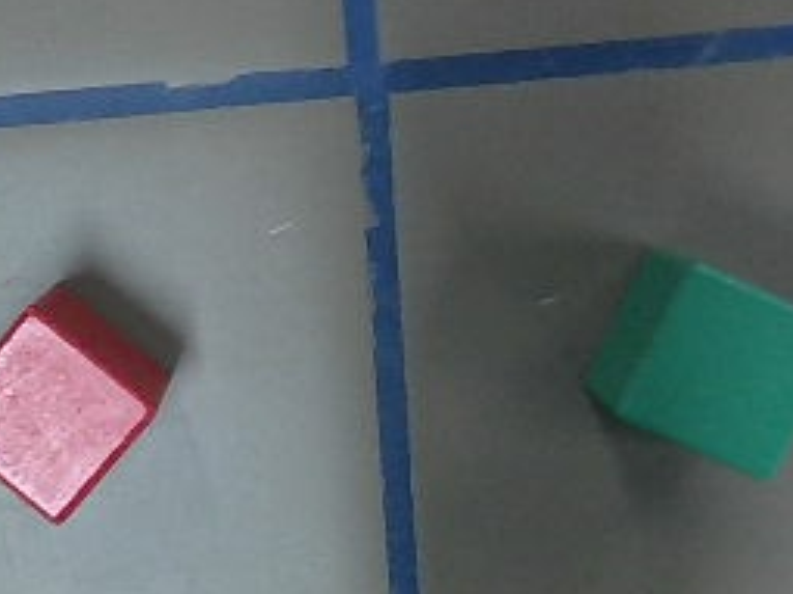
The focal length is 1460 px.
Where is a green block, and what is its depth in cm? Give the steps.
Location: (710, 362)
Opposite edges: (679, 439), (750, 287)
Size in pixels = sqrt((750 - 679)**2 + (439 - 287)**2) = 168 px
Physical size ~ 4.7 cm
Distance = focal length * physical size / size in pixels = 1460 * 4.7 / 168 = 40.8 cm
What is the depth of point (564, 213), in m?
0.455
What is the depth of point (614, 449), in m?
0.471
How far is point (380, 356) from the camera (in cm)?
47.1
